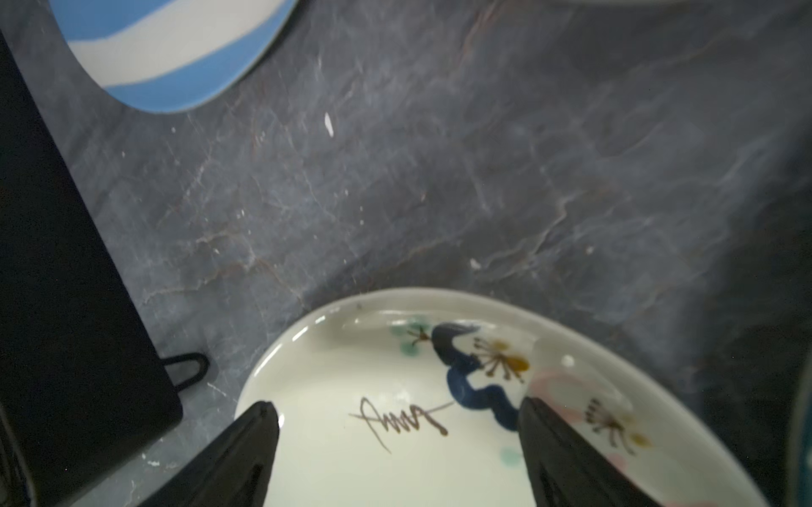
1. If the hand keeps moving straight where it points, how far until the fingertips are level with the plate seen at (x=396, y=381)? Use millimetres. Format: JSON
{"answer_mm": 19}
